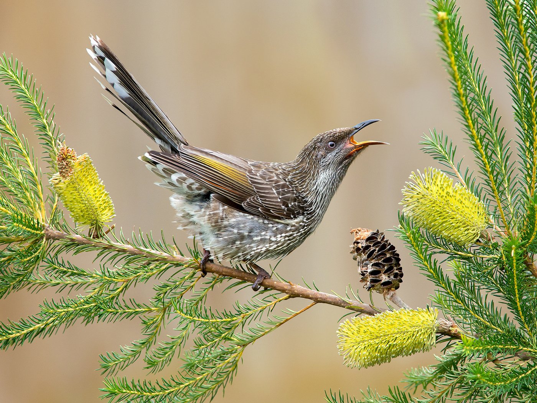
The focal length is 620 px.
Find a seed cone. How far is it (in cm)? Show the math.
Pixel: (376, 260)
Endpoints: (359, 228), (390, 289)
Span in the image = sqrt((390 - 359)^2 + (289 - 228)^2) = 68 px
True span: about 4.6 cm
Depth = focal length * true span / span in the image = 620 * 4.6 / 68 = 41.9 cm
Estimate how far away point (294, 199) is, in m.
0.606
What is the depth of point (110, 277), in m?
0.440
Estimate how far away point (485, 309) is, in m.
0.364
